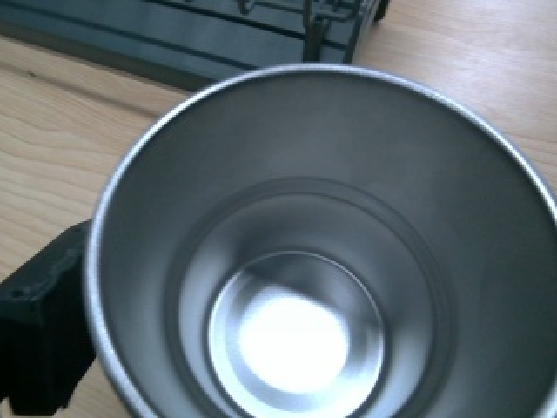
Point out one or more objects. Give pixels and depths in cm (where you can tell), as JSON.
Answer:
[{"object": "basket", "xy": [169, 33], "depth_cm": 19.1}, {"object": "cup", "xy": [336, 262]}]

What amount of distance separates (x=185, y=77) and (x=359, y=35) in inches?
3.43

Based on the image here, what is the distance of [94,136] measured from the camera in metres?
0.18

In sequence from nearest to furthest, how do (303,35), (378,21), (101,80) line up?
1. (303,35)
2. (101,80)
3. (378,21)

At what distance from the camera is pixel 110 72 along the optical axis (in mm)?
205

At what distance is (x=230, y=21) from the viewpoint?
0.616 ft

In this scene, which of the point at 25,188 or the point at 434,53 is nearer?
the point at 25,188

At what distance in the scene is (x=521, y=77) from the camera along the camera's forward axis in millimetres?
201

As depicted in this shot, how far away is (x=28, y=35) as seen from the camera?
211 millimetres

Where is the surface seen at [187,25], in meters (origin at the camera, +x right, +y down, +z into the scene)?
(-0.047, -0.094, 0.190)

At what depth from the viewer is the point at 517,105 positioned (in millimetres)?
192

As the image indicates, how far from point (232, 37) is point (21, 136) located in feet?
0.39

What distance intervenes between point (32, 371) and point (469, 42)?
24.4 cm

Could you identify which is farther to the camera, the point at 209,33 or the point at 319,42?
the point at 209,33

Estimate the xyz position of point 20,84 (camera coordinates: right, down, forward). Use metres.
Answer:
(-0.145, -0.070, 0.201)

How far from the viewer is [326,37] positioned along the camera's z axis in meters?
0.18

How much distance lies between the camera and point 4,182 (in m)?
0.17

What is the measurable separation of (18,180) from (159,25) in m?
0.10
